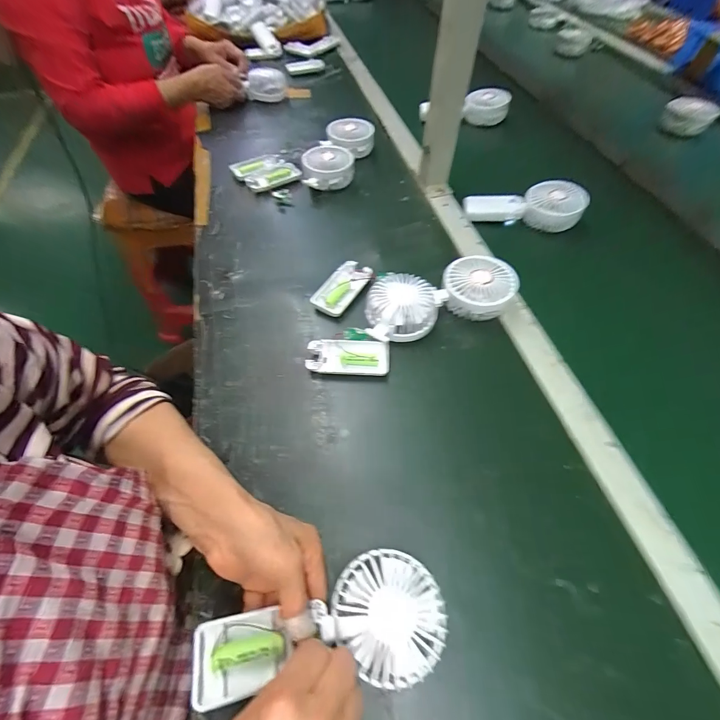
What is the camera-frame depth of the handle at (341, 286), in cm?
48.4
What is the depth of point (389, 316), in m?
0.416
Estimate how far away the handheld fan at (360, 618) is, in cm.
25.7
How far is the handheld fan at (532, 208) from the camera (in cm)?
58.2
